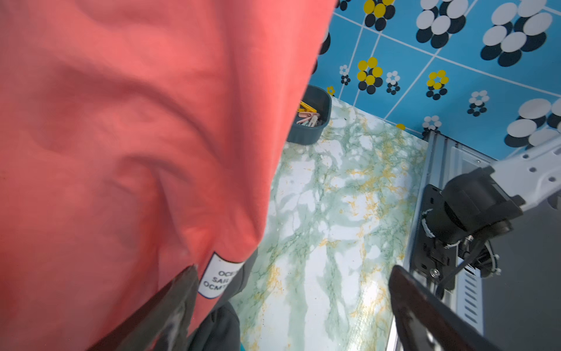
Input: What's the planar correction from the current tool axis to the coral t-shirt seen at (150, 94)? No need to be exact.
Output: 5cm to the left; 8cm up
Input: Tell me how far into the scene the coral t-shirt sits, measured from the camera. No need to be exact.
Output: Approx. 7cm
